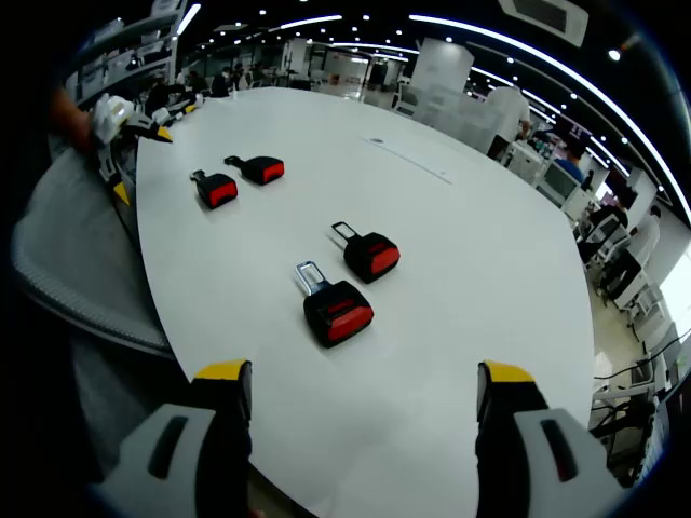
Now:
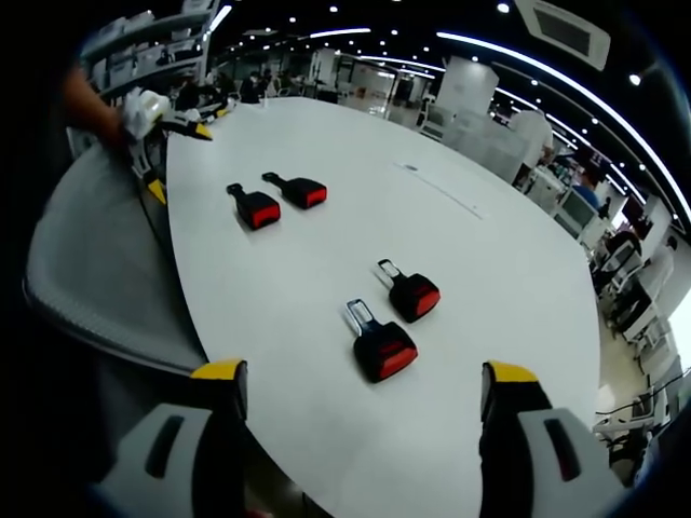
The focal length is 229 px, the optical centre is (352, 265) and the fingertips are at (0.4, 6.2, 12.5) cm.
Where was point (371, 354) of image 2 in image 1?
[320, 314]
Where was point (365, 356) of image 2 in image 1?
[315, 318]
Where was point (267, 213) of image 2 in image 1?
[224, 191]
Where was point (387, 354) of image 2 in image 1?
[335, 313]
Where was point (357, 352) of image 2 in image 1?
[307, 314]
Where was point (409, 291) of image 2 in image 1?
[364, 250]
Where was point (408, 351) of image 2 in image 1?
[361, 310]
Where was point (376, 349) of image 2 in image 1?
[324, 308]
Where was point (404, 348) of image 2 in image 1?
[355, 306]
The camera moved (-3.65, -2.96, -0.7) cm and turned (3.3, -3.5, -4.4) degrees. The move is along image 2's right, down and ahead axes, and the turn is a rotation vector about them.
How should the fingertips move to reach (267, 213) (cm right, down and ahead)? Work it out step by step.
Match in image 1: (224, 191)
Lens distortion: too large to triangulate
Depth by eye ≈ 29.9 cm
Right of the camera ≈ -12.0 cm
Down from the camera ≈ -7.3 cm
From the fingertips = (right, down, depth) - fingertips = (-12.0, -7.3, 29.9) - (0.4, 6.2, 12.5) = (-12.4, -13.5, 17.4) cm
If I closed now, would that point be between the fingertips? no
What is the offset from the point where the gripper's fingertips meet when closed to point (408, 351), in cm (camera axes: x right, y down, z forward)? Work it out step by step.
Match in image 1: (361, 310)
Lens distortion: too large to triangulate
Depth by eye ≈ 19.5 cm
Right of the camera ≈ 5.1 cm
Down from the camera ≈ 7.9 cm
From the fingertips = (right, down, depth) - fingertips = (5.1, 7.9, 19.5) - (0.4, 6.2, 12.5) = (4.7, 1.7, 7.0) cm
If I closed now, would that point be between the fingertips? no
